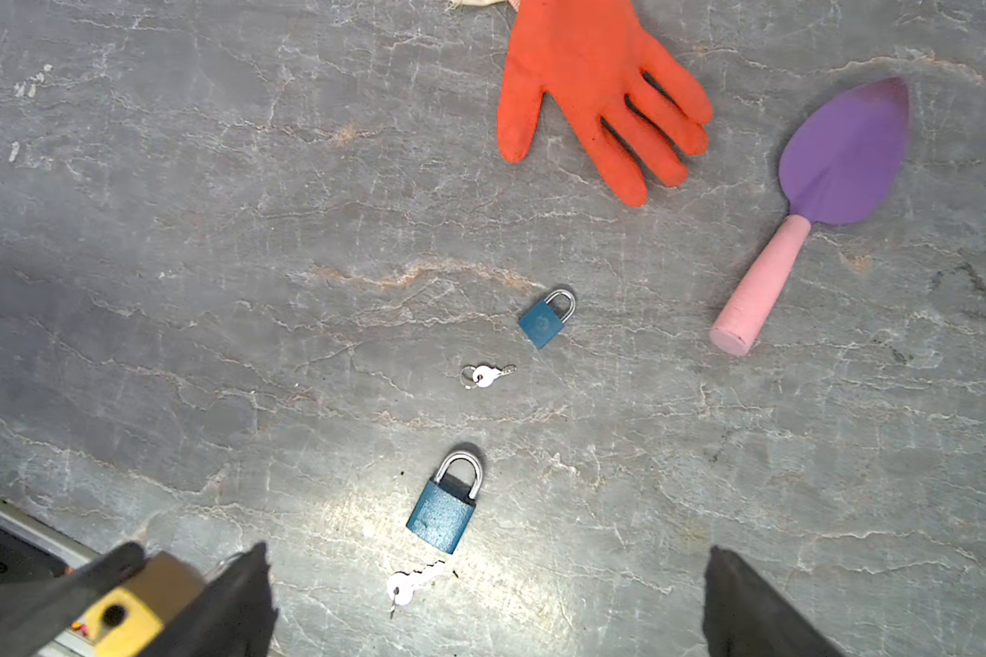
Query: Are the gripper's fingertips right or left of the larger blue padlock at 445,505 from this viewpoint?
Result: right
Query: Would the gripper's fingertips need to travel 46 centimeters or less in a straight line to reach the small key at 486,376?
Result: yes
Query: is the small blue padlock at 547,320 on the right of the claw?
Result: yes
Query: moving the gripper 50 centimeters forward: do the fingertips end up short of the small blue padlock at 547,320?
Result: no
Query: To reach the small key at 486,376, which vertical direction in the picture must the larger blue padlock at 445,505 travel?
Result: up
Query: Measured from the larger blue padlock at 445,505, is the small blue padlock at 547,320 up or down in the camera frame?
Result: up
